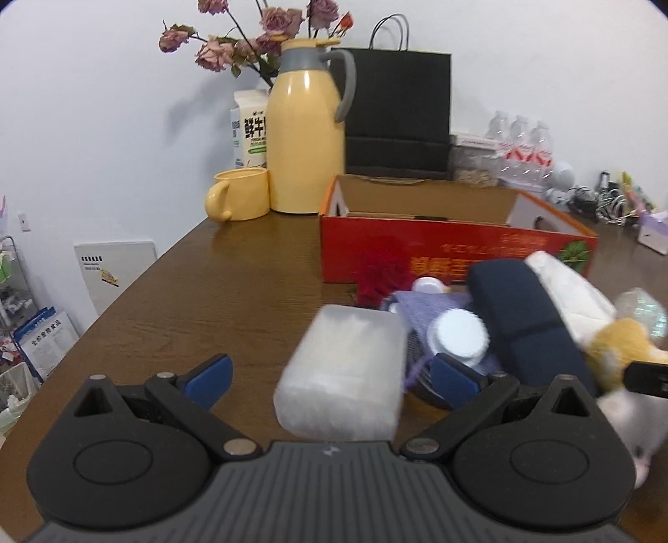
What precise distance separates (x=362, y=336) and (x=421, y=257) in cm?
14.2

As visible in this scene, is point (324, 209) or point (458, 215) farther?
point (458, 215)

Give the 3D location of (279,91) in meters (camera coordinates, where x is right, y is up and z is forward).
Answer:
(-0.088, 0.311, 0.445)

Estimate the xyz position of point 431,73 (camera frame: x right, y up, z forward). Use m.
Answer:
(0.203, 0.419, 0.513)

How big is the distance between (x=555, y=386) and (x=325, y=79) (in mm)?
526

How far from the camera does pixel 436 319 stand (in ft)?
0.664

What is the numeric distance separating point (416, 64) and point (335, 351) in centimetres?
61.1

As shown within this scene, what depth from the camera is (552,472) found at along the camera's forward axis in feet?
0.135

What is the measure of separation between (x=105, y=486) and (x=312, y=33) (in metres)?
0.682

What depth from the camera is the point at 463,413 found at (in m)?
0.072

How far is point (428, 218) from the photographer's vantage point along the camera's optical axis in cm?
50.3

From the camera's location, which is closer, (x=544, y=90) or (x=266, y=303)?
(x=266, y=303)

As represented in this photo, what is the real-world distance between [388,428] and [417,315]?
0.096 metres

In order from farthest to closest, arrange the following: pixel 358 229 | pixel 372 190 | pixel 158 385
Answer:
pixel 372 190, pixel 358 229, pixel 158 385

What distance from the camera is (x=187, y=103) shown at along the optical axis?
2.200ft

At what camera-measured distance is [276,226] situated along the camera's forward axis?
0.482 metres

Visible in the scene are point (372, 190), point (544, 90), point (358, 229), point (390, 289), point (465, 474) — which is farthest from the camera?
point (544, 90)

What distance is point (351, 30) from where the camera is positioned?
1.856ft

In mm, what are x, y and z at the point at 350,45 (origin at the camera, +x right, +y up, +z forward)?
(42, 552, 586)

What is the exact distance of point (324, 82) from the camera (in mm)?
444

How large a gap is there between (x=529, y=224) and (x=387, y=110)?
14.17 inches

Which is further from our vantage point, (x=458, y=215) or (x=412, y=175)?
(x=412, y=175)

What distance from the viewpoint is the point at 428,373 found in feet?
0.611
